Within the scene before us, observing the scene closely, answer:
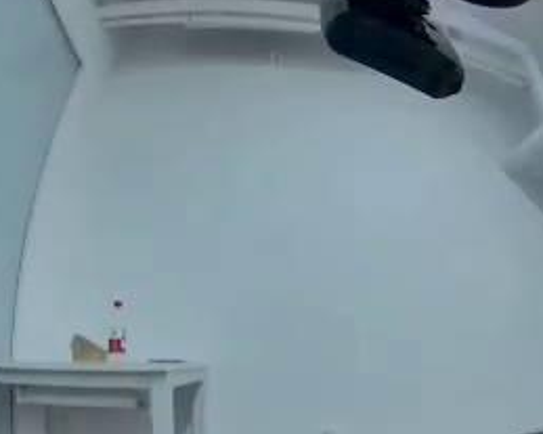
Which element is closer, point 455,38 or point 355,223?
point 355,223

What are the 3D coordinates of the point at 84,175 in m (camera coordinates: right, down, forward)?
(-1.045, -0.272, 1.764)

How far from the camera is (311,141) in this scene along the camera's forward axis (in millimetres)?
1873

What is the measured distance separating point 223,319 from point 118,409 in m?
0.676

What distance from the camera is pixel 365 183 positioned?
1768 mm

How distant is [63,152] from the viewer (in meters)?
1.635

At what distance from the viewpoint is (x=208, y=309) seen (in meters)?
1.467

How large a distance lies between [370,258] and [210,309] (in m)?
0.842

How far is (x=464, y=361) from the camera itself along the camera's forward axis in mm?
1349

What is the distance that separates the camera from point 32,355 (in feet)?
3.850

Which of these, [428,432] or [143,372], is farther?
[428,432]

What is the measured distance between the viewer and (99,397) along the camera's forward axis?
85.3 centimetres

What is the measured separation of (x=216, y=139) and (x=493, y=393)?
2111 mm

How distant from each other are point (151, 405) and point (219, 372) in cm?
57.8

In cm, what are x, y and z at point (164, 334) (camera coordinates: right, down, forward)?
(-51.9, 52.8, 141.3)

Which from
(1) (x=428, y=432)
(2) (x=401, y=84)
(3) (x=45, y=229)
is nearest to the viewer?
(1) (x=428, y=432)

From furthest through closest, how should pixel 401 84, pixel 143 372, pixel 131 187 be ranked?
1. pixel 401 84
2. pixel 131 187
3. pixel 143 372

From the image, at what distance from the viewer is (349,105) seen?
2000 millimetres

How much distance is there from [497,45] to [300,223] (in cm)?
186.6

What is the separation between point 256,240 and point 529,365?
1734 mm

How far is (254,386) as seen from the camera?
131.8 centimetres

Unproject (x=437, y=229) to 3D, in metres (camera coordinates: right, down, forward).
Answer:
(0.930, 0.037, 1.665)

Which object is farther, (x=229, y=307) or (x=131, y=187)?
(x=131, y=187)
